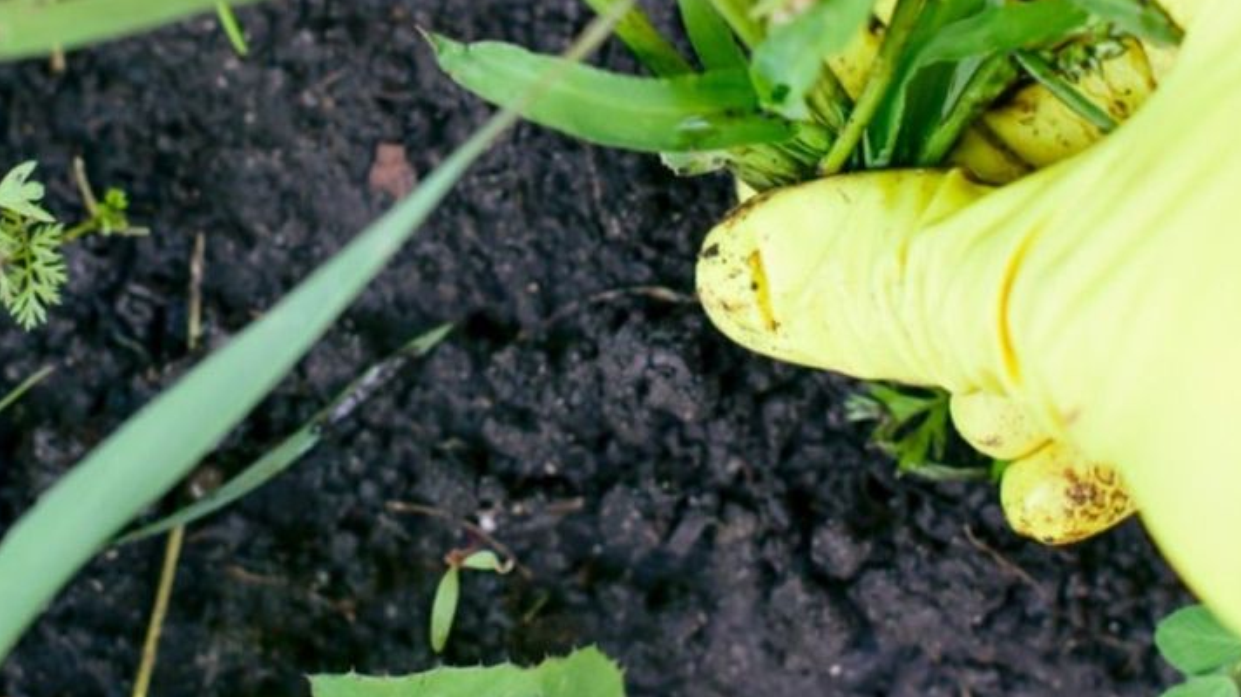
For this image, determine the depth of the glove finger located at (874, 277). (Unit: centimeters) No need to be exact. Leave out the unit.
50

